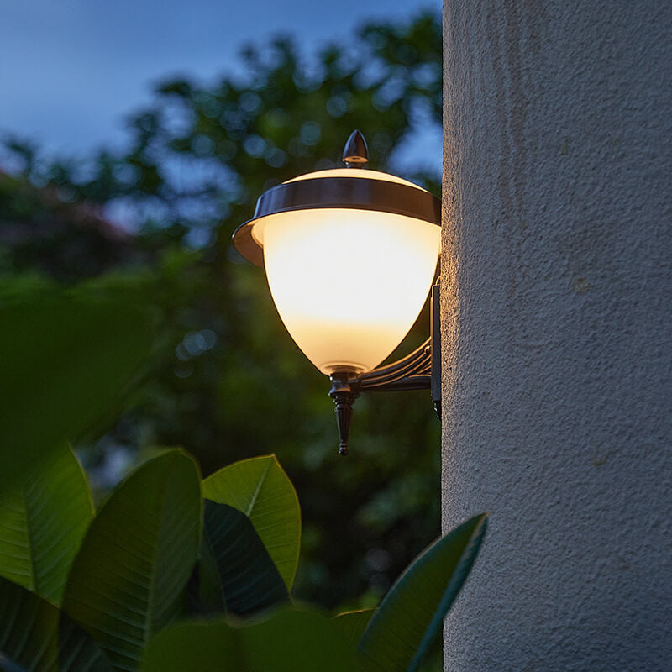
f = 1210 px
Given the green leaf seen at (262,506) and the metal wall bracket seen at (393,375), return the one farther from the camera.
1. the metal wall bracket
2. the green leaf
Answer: 1. the metal wall bracket
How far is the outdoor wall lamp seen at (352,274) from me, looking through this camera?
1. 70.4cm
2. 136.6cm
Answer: 2. 136.6cm
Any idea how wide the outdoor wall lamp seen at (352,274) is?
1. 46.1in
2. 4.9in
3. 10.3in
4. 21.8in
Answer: 3. 10.3in
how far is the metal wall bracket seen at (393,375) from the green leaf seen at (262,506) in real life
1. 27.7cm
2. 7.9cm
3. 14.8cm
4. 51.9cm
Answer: 4. 51.9cm
